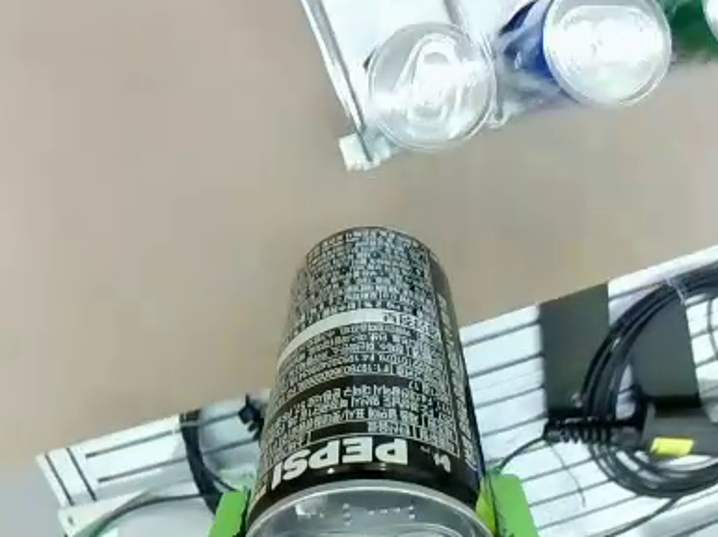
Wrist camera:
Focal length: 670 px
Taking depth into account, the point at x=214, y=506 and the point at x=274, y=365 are 0.24 meters apart.
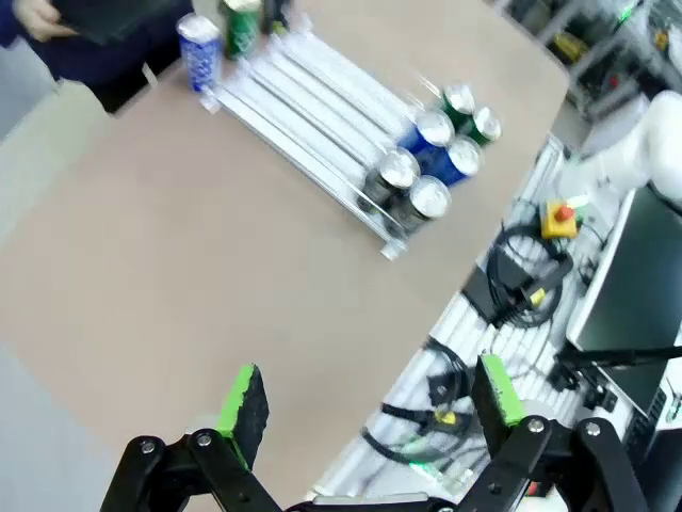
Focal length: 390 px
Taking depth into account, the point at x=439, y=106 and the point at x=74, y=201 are 0.55 meters apart.
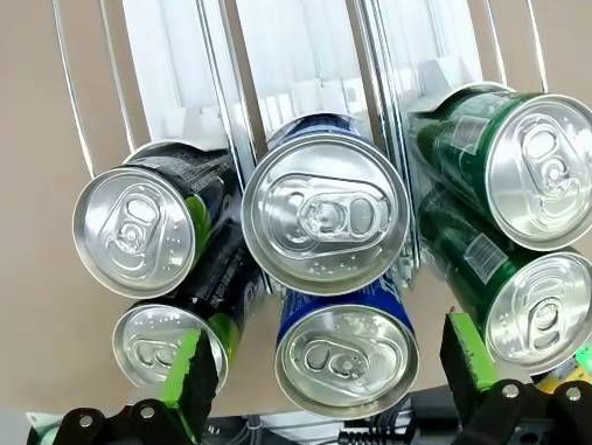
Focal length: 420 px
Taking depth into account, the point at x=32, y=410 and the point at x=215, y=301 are 0.35 meters apart.
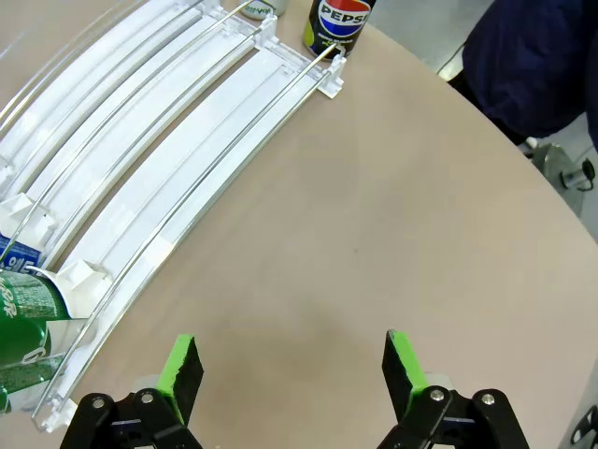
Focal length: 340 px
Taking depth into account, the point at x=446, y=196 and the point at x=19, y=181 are 0.39 meters apart.
